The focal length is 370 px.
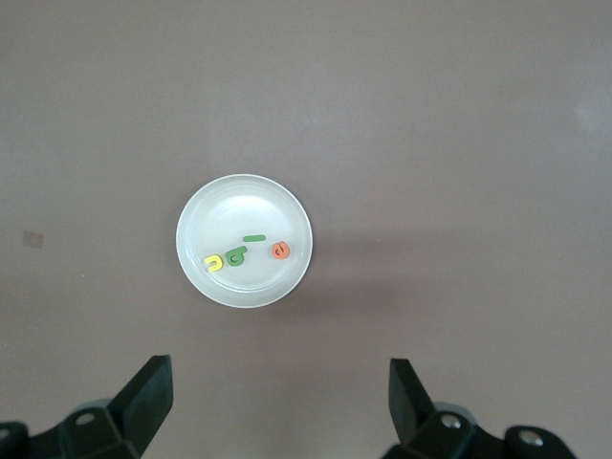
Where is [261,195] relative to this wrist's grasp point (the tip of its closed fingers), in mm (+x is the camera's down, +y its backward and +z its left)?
(-112, -387, 59)

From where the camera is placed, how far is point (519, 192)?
55.7cm

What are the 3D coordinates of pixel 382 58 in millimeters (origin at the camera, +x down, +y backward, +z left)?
(-247, -529, -106)

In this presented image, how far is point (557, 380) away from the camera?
0.598 m

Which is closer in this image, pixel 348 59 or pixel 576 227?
pixel 348 59

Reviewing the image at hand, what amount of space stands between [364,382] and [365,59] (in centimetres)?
49.7

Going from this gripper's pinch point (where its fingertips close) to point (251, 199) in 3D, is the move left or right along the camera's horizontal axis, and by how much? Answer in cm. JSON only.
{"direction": "left", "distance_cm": 7.3}

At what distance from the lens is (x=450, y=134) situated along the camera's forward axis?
544 millimetres

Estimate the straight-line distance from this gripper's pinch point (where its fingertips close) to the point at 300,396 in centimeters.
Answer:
48.3

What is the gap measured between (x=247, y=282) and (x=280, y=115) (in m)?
0.255

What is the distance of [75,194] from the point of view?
55.1 centimetres

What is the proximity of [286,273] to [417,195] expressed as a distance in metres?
0.230

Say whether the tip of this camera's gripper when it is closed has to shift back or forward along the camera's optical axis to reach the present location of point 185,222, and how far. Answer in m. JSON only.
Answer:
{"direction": "forward", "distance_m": 0.374}

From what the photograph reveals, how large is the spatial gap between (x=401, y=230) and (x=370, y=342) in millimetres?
184

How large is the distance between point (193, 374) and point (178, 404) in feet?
0.198

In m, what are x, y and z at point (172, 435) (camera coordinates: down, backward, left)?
(0.339, -0.607, 0.225)

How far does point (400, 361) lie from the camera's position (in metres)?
0.141

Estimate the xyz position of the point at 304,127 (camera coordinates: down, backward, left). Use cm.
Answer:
(-15.1, -54.1, 0.6)

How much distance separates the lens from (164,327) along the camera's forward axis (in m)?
0.582

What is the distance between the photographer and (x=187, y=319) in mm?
580

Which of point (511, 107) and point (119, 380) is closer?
point (511, 107)

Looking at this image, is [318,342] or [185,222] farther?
[318,342]

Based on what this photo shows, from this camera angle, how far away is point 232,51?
1.723 ft

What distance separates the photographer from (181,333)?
22.96 inches

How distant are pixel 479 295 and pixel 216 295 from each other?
1.337 ft
